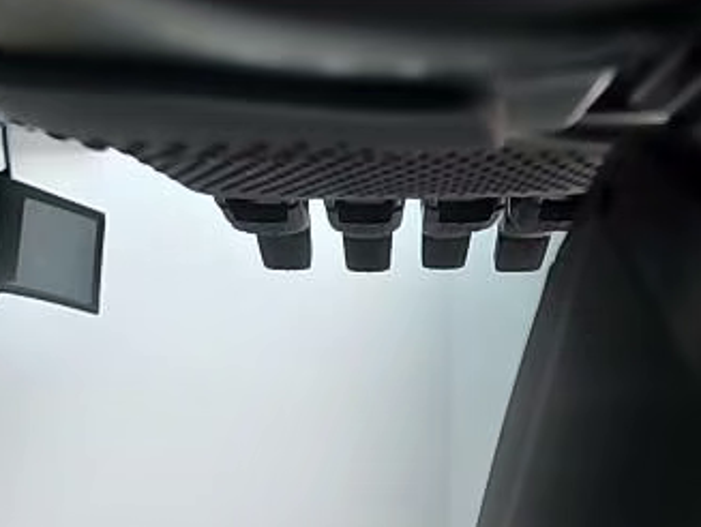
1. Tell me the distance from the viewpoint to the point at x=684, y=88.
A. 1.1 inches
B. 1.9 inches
B
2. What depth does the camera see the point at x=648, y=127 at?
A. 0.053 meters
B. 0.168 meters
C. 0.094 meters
A
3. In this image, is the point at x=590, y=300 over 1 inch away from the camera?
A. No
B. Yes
B
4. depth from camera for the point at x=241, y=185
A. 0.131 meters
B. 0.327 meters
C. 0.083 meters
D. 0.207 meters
C
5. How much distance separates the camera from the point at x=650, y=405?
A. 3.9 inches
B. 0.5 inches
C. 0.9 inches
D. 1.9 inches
D
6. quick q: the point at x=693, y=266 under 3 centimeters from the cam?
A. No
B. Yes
A
